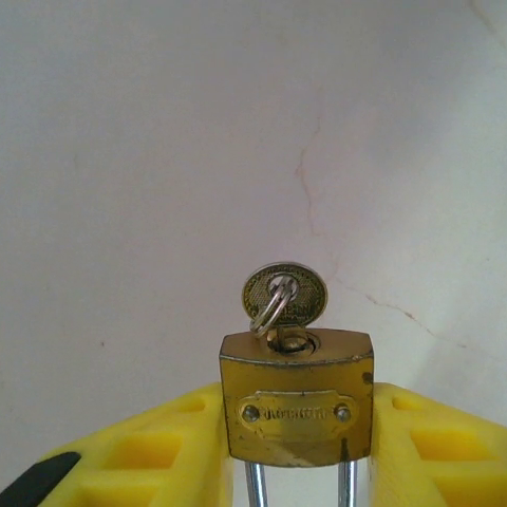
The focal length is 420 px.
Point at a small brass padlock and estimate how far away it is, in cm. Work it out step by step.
Location: (296, 380)
Edge pixels: (296, 265), (296, 466)
Size in the image = 466 - 265 = 201 px
Physical size ~ 4.0 cm
Distance = focal length * physical size / size in the image = 420 * 4.0 / 201 = 8.4 cm
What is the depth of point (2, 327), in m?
0.194
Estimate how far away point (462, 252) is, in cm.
16.6
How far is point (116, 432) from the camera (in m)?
0.070
